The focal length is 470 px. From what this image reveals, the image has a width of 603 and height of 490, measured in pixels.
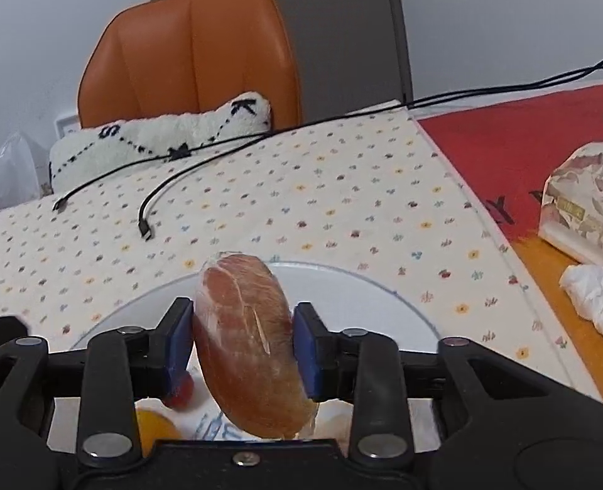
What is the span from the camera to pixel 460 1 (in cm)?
113.8

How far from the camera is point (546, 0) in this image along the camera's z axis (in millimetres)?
777

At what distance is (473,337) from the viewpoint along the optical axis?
0.246m

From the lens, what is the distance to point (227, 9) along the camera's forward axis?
783 mm

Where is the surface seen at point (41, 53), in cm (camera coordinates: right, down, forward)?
(-95.3, -69.9, 143.3)

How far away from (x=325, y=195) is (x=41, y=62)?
1569 millimetres

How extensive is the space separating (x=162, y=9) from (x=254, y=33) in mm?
238

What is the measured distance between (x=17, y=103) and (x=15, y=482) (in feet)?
6.226

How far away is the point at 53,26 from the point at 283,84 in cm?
120.1

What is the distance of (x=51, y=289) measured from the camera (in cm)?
35.2

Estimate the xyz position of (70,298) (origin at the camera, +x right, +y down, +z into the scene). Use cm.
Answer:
(-18.1, 4.5, 33.9)

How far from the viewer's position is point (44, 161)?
1500mm

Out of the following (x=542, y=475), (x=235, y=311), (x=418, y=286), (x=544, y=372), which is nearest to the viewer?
(x=542, y=475)

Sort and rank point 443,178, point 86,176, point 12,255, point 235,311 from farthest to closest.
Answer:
1. point 86,176
2. point 12,255
3. point 443,178
4. point 235,311

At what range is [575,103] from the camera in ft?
1.507

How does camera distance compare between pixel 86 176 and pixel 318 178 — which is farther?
pixel 86 176

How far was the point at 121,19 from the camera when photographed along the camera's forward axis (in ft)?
2.769

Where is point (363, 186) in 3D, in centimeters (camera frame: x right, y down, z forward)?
(5.3, -4.9, 39.6)

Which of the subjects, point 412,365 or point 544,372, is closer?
point 412,365

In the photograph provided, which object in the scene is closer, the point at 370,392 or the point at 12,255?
the point at 370,392

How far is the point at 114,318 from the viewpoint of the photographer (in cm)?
25.6

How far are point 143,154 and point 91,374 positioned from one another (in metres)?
0.786

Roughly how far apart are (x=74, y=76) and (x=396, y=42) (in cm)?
123.0
